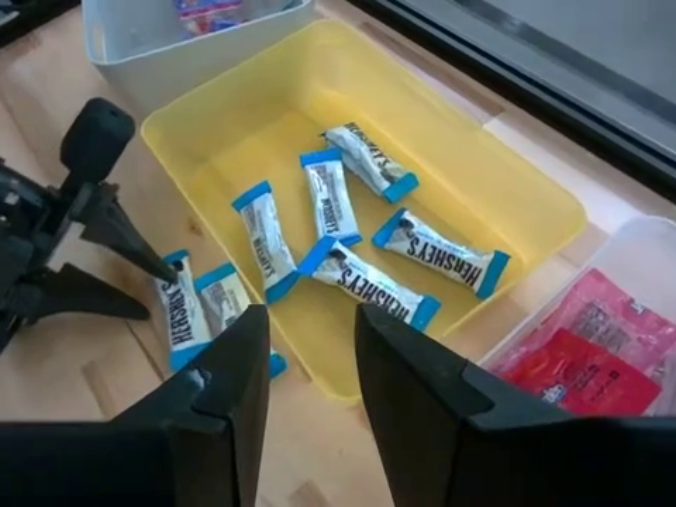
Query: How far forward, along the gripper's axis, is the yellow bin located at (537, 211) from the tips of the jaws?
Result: Approximately 192 millimetres.
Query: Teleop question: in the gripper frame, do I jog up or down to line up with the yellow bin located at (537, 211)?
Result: Down.
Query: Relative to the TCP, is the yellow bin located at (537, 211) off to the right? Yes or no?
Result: Yes.
